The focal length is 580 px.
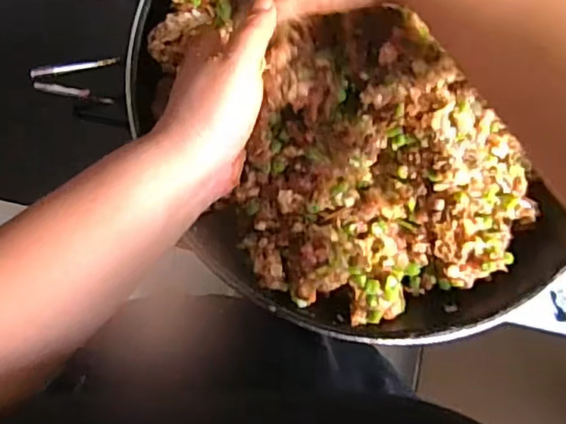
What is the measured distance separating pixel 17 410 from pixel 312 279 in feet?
0.586

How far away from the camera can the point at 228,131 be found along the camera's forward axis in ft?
0.972

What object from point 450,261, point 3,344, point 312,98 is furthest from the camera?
point 450,261

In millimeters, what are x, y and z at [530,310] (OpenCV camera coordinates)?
(184, 70, 519)

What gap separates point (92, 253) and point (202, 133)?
0.079m

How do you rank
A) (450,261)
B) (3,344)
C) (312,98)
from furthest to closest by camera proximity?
(450,261) > (312,98) > (3,344)

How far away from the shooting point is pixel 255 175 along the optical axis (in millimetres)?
380

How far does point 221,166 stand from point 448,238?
167 millimetres

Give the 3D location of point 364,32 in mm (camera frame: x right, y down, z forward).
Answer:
(51, -113, 370)

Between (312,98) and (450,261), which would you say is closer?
(312,98)

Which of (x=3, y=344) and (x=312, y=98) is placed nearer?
(x=3, y=344)

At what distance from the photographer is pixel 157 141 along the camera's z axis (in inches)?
11.34

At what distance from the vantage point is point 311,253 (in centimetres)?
36.4

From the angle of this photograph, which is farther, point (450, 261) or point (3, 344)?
point (450, 261)

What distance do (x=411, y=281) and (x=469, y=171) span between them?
0.267 feet

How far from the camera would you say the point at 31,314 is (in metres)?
0.257

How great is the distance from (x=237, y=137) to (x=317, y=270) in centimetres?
10.4

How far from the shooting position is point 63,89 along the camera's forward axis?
34.3 cm

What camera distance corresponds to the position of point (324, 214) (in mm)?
393

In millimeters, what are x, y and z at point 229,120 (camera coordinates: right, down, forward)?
(-27, -47, 295)

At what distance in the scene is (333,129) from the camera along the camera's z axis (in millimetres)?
365

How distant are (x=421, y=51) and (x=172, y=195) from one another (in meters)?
0.180

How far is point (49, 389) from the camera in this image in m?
0.265
